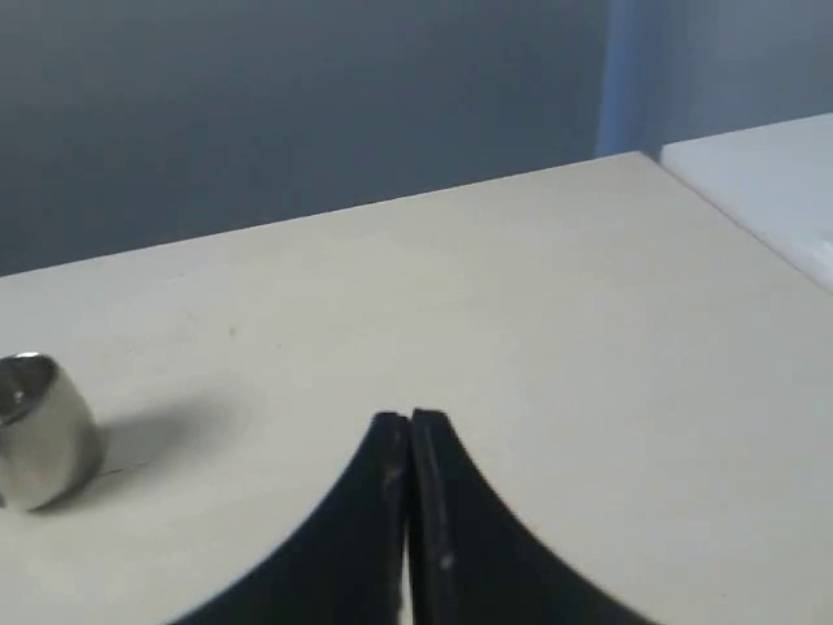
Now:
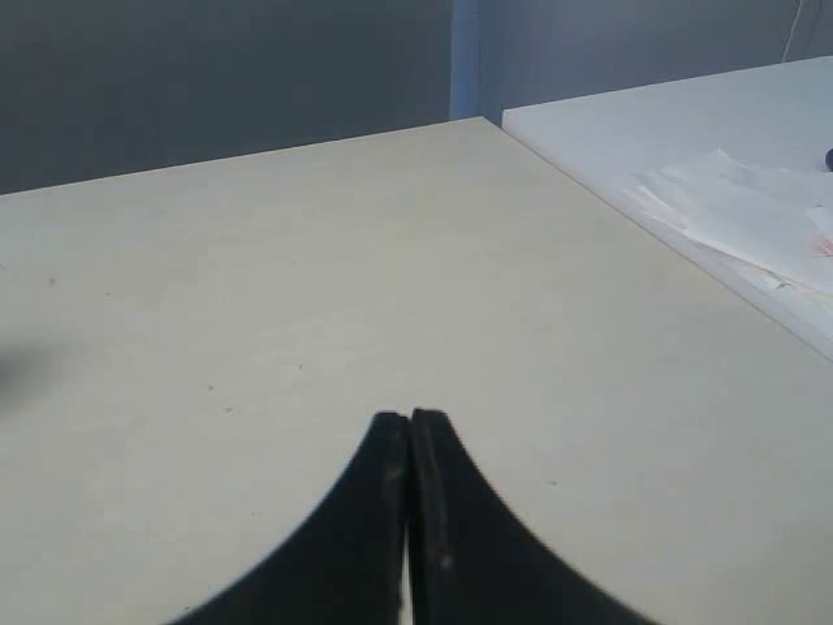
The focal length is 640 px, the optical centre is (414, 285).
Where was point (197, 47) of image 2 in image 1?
[351, 89]
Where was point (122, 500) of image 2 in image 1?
hidden
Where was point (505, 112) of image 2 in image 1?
[665, 148]
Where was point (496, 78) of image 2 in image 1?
[649, 100]
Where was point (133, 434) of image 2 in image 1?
[303, 497]
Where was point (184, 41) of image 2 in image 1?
[340, 84]
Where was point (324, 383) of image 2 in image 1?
[480, 459]
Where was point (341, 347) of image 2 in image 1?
[495, 418]
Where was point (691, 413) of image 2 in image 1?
out of view
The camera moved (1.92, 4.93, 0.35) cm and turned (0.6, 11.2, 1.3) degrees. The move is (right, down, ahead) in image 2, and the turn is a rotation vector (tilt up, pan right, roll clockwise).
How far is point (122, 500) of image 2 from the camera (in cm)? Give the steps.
In image 1: hidden, so can't triangulate
Depth by eye ≈ 31.7 cm
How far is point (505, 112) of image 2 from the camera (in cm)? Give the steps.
In image 1: (665, 148)
Lens distortion: small
With the camera's turn undone = (665, 148) rotated by (-0.6, -11.2, -1.3) degrees = (526, 158)
Disparity in y = 158 − 112 = 46 px
Pixels from centre = 158 − 285 = -127 px
Depth = (focal length × move down − pixels from centre × move ahead) ÷ disparity = (640 × 4.93 − (-127) × 0.35) ÷ 46 = (3155.2 − (-44.45)) ÷ 46 = 3199.65 ÷ 46 = 69.6 cm
